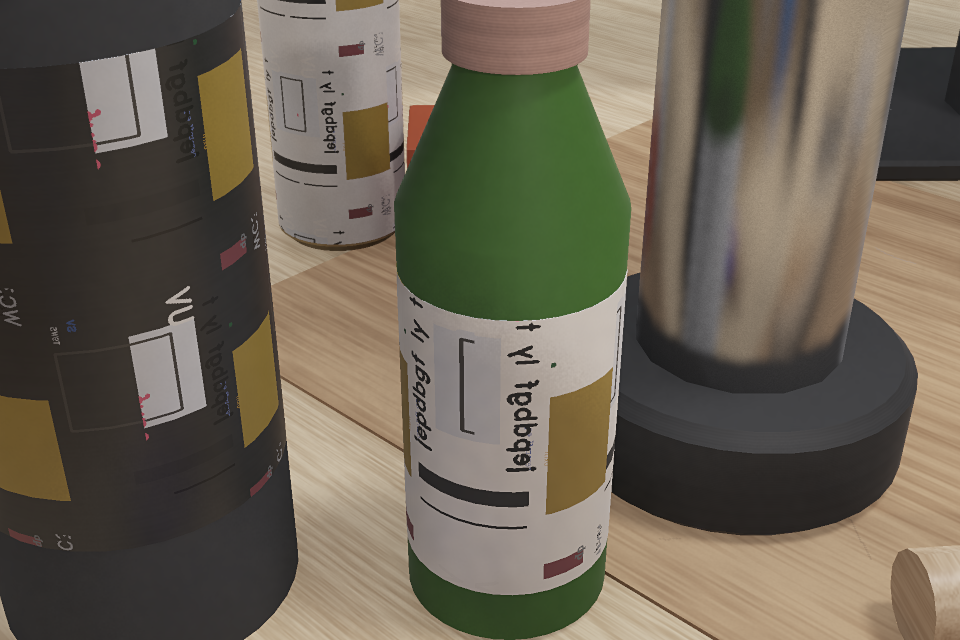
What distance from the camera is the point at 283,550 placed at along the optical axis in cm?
29.6

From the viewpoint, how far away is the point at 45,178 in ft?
0.699

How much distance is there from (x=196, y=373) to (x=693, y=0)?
14.5cm

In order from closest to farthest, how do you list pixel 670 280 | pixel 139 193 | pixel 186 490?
pixel 139 193 → pixel 186 490 → pixel 670 280

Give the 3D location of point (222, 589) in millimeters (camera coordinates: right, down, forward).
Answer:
(-61, 64, 277)

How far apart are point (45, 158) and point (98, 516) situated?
0.273ft

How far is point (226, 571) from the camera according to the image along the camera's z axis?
0.903ft

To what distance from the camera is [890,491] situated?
0.337 metres

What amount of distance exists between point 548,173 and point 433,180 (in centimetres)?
2.4

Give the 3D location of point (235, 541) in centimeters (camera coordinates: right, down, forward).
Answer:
(-5.8, 5.2, 27.4)

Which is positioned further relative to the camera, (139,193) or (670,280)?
(670,280)

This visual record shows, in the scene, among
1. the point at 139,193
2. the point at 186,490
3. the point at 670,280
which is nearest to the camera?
the point at 139,193

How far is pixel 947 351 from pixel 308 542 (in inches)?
9.07

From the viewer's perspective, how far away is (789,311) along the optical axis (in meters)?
0.305

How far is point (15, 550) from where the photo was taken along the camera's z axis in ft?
0.867

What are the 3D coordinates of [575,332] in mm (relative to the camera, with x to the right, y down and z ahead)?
(20, 3, 246)

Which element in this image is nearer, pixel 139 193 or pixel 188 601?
pixel 139 193

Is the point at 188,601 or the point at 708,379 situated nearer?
the point at 188,601

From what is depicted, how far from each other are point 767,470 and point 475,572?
8.3 cm

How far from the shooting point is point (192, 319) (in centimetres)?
24.1

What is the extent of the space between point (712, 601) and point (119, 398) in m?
0.157

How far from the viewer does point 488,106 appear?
23.0cm

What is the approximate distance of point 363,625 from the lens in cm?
29.3
